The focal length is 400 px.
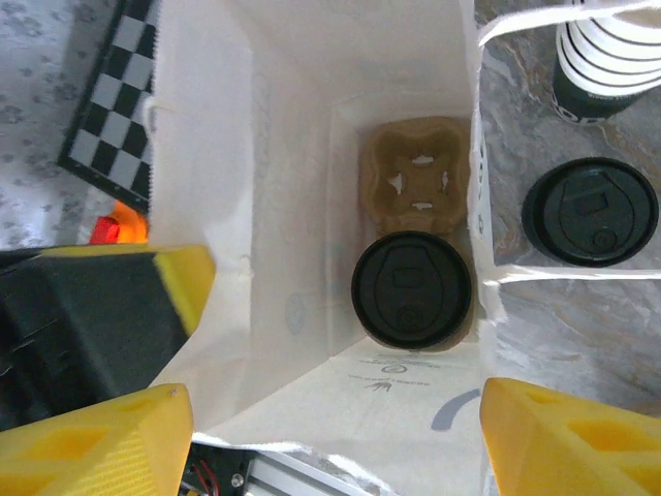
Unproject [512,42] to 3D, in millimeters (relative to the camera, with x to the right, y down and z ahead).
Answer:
(180, -204, 397)

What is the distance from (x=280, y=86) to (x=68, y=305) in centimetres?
15.8

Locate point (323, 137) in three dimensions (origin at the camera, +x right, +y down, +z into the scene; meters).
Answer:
(-0.006, -0.080, 0.293)

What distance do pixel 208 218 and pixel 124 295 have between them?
0.053 meters

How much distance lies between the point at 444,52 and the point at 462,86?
0.193ft

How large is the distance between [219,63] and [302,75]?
0.244ft

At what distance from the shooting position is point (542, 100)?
0.385 meters

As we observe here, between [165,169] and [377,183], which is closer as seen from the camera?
[165,169]

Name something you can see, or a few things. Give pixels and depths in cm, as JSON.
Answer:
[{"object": "cardboard carrier", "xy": [414, 176], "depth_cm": 39.8}, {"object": "striped cup", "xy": [608, 53], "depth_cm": 24.2}]

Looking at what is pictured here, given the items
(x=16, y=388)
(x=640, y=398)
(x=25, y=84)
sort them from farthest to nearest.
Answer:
1. (x=25, y=84)
2. (x=640, y=398)
3. (x=16, y=388)

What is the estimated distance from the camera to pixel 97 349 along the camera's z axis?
0.430ft

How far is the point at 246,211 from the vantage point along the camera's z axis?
195 millimetres

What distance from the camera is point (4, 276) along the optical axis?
0.387ft

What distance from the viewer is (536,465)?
70 mm

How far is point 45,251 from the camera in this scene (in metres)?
0.141

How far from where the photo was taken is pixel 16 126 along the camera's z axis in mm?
533

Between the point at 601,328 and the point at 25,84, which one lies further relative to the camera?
the point at 25,84

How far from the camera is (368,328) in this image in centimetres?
30.5
